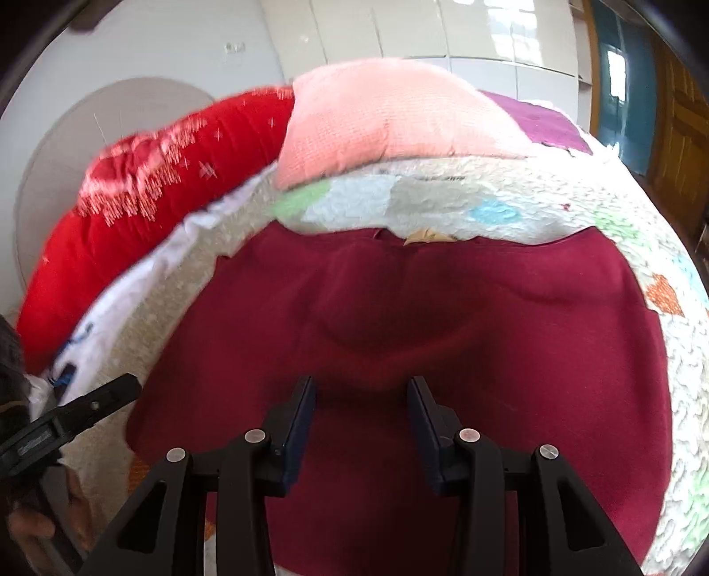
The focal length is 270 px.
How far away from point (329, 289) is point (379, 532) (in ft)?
0.490

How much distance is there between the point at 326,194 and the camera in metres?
0.341

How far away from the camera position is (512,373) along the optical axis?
0.119 meters

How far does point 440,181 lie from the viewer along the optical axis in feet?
1.013

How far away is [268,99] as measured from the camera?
456 mm

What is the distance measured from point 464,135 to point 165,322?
472 millimetres

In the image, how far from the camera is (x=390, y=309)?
0.163 metres

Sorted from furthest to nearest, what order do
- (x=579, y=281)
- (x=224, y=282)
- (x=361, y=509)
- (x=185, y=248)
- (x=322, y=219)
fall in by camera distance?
(x=185, y=248) → (x=322, y=219) → (x=224, y=282) → (x=579, y=281) → (x=361, y=509)

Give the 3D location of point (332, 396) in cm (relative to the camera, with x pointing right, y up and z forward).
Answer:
(-1.2, -4.1, 13.4)

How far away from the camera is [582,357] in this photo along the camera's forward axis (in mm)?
112

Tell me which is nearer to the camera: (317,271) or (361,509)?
(361,509)

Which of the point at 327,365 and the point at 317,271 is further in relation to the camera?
the point at 317,271

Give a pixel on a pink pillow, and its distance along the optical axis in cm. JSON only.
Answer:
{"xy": [390, 119], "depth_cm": 31.3}

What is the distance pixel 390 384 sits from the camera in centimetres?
13.1

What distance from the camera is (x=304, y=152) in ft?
1.126

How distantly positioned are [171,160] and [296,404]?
1.661ft

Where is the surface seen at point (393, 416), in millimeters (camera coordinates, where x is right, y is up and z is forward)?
(18, -48, 122)

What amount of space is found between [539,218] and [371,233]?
0.184 m
